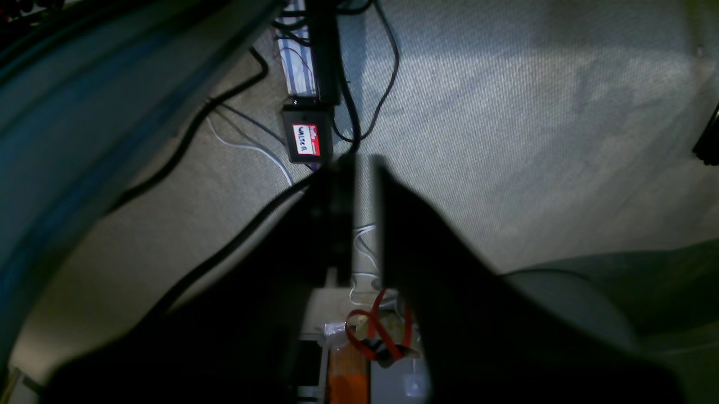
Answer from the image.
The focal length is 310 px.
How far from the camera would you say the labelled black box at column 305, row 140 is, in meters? 0.683 meters
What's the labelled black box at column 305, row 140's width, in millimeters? 103 millimeters
